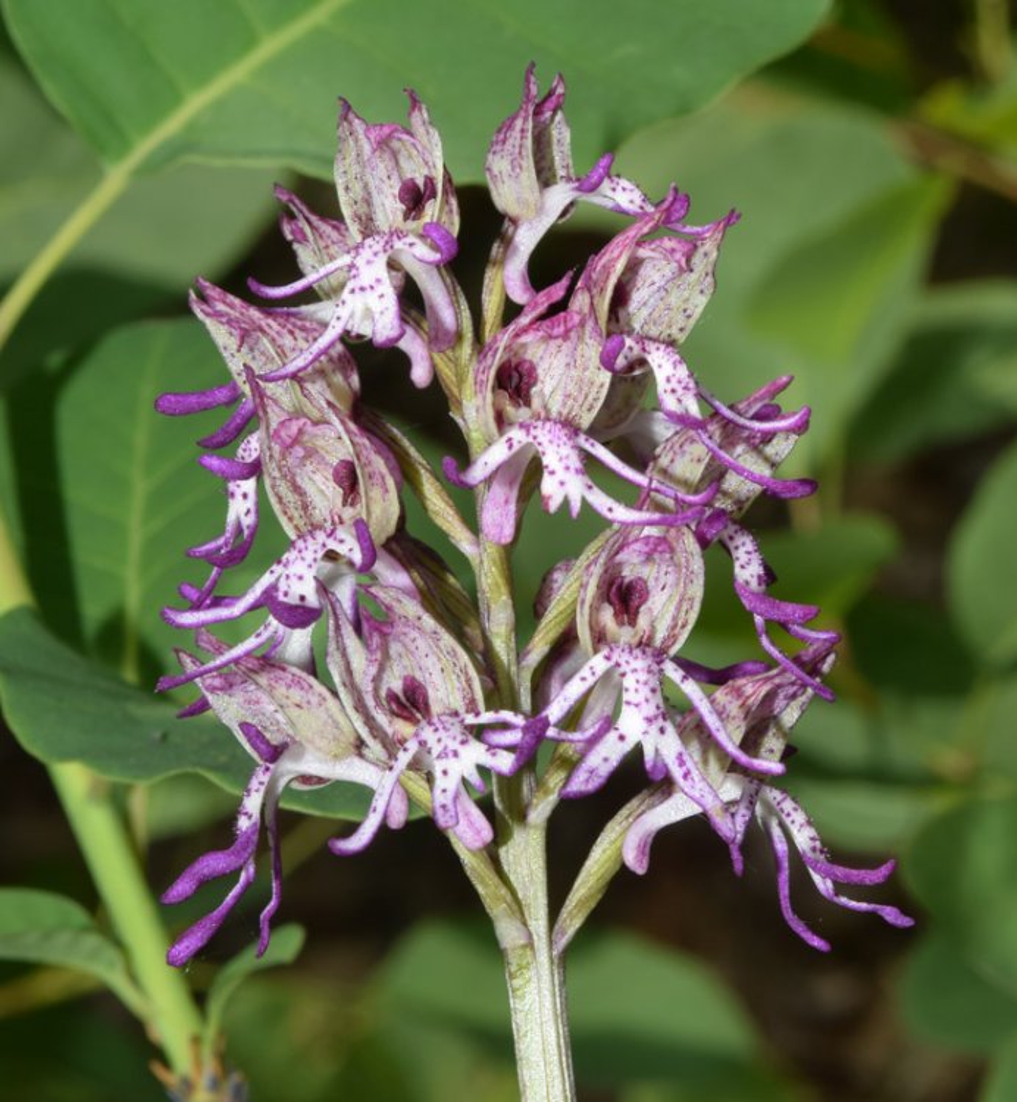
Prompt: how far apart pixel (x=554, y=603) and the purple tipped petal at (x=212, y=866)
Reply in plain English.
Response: The estimated distance from the purple tipped petal at (x=212, y=866) to pixel (x=554, y=603) is 0.033 m.

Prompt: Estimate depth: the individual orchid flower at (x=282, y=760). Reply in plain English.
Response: From the lens, the individual orchid flower at (x=282, y=760) is about 0.201 m away.

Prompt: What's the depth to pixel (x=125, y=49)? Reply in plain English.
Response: Pixel (x=125, y=49) has a depth from the camera of 0.274 m.

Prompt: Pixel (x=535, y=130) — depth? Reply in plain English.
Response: Pixel (x=535, y=130) lies at roughly 0.206 m from the camera.

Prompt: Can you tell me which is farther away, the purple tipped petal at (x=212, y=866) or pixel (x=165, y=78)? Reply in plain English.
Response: Of the purple tipped petal at (x=212, y=866) and pixel (x=165, y=78), the one sitting further away is pixel (x=165, y=78).

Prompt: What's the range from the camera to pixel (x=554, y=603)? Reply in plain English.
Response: The depth of pixel (x=554, y=603) is 0.202 m.

